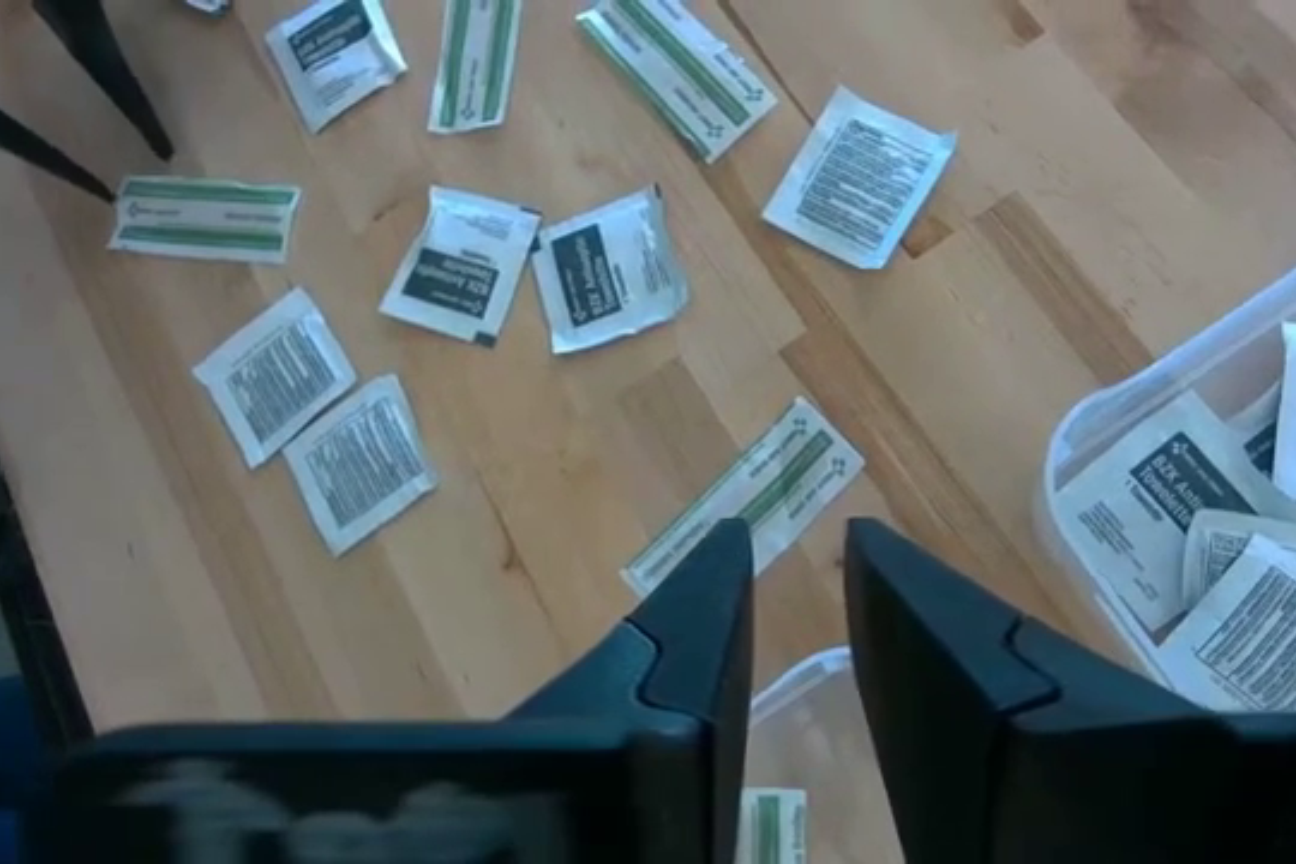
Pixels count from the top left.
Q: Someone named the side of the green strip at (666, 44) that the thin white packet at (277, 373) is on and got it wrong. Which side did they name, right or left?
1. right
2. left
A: 1. right
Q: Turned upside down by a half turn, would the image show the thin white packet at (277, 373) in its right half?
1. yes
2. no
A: 1. yes
